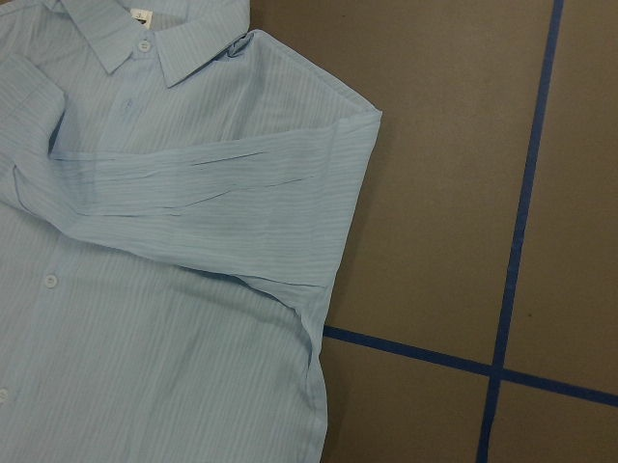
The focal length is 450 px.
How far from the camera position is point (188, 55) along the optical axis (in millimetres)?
464

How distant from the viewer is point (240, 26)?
0.460 metres

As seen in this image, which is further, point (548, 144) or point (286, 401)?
point (548, 144)

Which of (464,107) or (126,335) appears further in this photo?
(464,107)

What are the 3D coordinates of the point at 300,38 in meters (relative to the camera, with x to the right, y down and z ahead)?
(-0.010, -0.201, 0.468)

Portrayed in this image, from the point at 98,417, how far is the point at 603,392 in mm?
449

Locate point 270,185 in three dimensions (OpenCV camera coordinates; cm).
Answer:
(-3.9, -4.4, 43.7)

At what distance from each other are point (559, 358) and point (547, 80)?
0.889 ft

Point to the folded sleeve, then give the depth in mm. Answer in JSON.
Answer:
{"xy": [193, 203], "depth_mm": 434}

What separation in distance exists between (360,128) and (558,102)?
7.94 inches

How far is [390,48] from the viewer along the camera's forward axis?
1.514ft

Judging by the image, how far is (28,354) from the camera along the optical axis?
411mm

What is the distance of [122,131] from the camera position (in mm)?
453

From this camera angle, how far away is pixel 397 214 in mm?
428

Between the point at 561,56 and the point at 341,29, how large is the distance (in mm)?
226

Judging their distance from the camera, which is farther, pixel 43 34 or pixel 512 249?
pixel 43 34

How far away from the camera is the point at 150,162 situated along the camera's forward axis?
44.4 cm

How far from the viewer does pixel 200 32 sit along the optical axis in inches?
18.40
